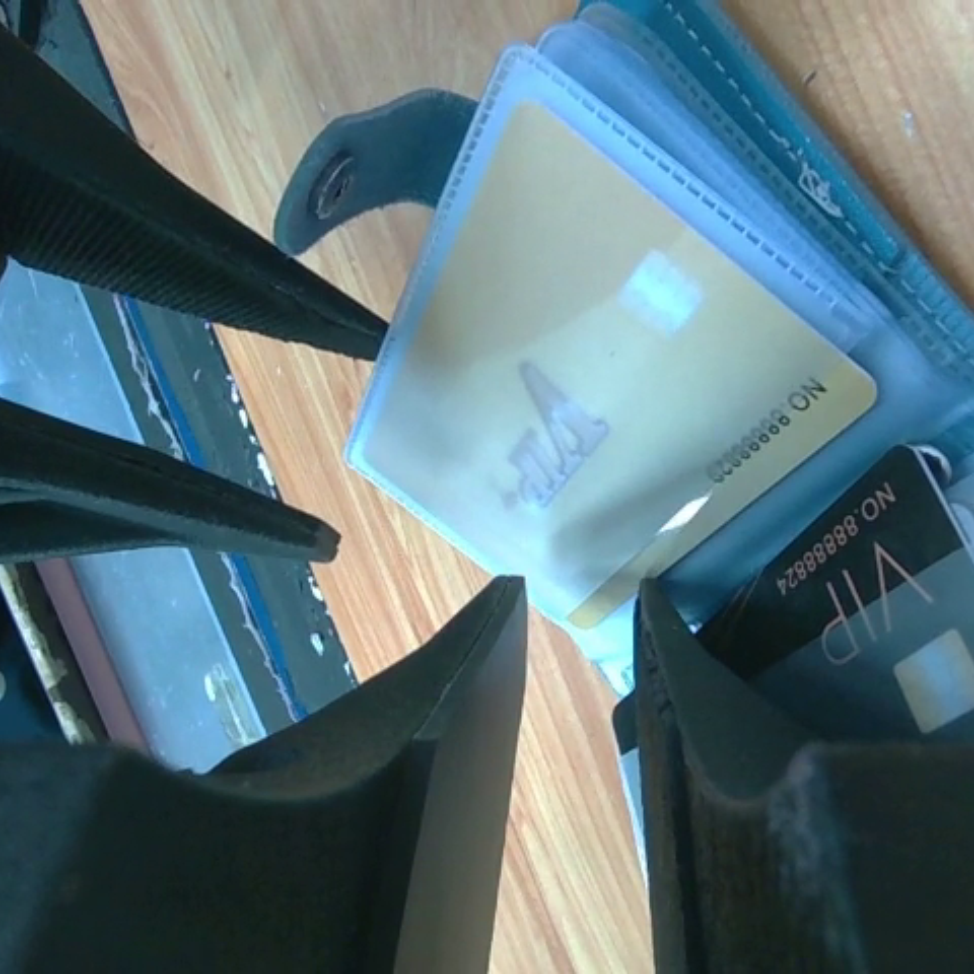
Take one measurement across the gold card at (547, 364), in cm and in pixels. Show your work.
Physical size: about 5.6 cm
Edge pixels: (425, 264), (733, 516)
Apparent size = sqrt((733 - 425)^2 + (516 - 264)^2) = 398 px
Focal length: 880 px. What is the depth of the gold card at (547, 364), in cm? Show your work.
Distance = focal length * physical size / apparent size = 880 * 5.6 / 398 = 12.4 cm
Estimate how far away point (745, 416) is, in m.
0.112
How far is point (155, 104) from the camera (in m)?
0.262
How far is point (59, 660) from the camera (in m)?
0.606
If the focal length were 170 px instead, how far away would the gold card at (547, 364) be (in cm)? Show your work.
Distance = focal length * physical size / apparent size = 170 * 5.6 / 398 = 2.4 cm
